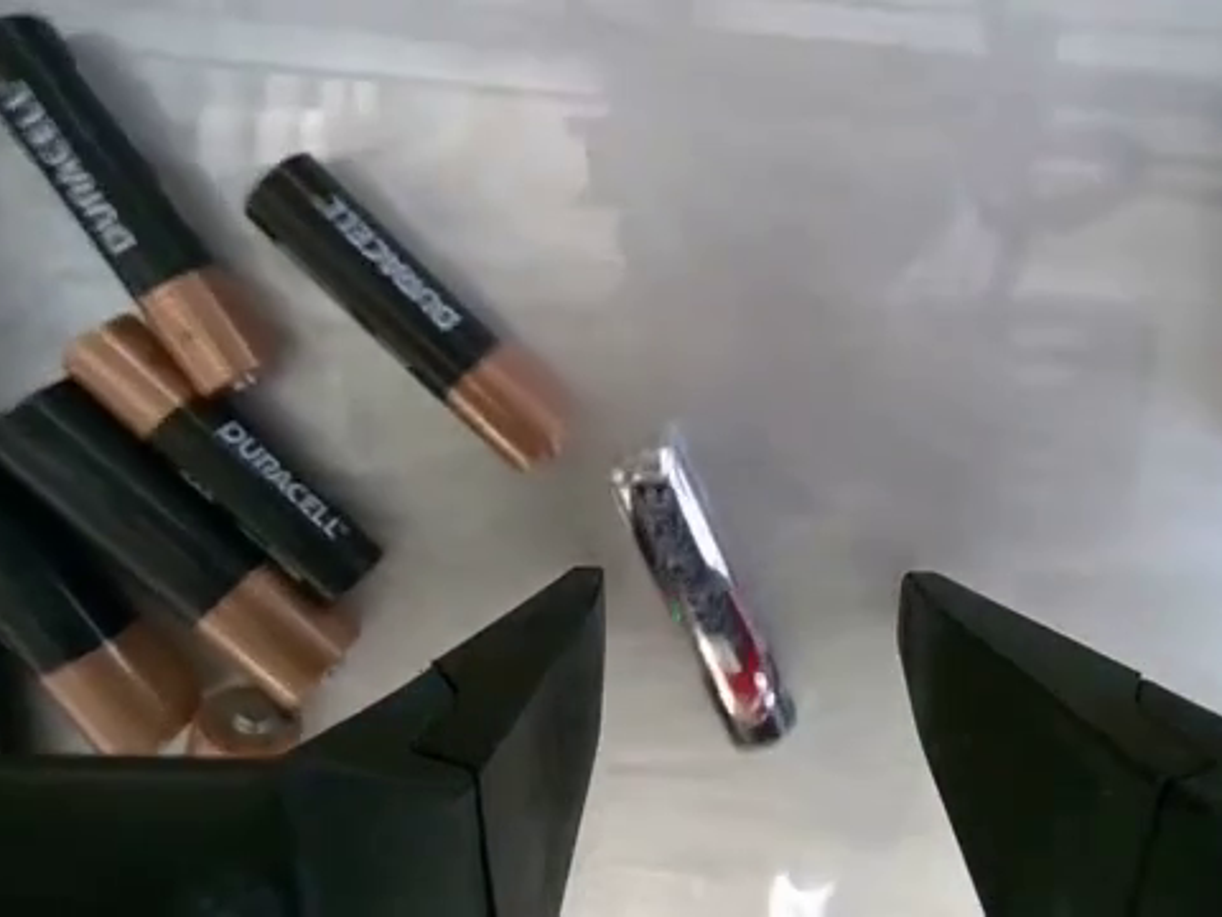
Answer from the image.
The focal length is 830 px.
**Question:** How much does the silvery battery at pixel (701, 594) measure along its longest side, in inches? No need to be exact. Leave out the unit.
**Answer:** 2

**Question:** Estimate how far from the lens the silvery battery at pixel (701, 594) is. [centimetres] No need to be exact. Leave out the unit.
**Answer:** 11

